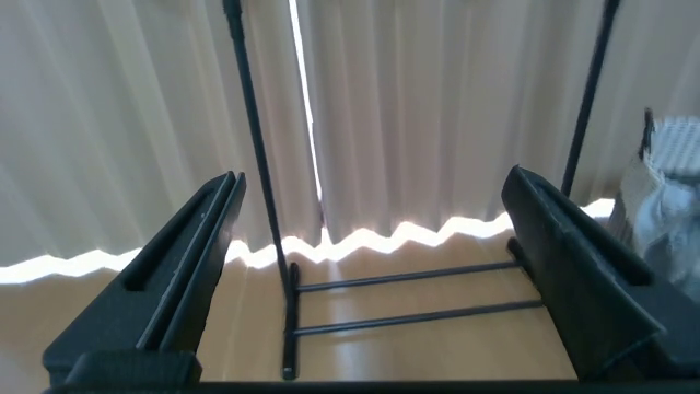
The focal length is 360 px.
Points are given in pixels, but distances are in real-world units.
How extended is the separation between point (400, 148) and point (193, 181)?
68.0 centimetres

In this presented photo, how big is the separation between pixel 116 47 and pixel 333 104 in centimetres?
60.3

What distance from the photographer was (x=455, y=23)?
0.96m

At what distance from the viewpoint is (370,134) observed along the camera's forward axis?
110.6 centimetres

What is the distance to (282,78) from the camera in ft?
3.33

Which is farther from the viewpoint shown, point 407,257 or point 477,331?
point 407,257

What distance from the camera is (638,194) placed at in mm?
793

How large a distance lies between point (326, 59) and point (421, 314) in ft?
2.54

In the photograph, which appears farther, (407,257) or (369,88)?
(407,257)

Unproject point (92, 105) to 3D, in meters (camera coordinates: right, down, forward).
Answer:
(-0.738, -0.260, 1.022)

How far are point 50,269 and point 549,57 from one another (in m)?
1.86

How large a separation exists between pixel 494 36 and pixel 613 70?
1.299 feet

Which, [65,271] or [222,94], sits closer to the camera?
[222,94]

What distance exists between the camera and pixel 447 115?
3.588 feet

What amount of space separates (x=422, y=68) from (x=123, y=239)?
3.861 feet

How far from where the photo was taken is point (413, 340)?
96.3 cm

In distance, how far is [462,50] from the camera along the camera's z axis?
1010mm

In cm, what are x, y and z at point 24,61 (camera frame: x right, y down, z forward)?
(-86.3, -35.7, 94.8)

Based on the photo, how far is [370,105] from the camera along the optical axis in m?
1.06

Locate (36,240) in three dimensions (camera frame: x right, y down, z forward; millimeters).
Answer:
(-1114, 161, 1265)

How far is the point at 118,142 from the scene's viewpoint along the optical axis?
108.7 centimetres
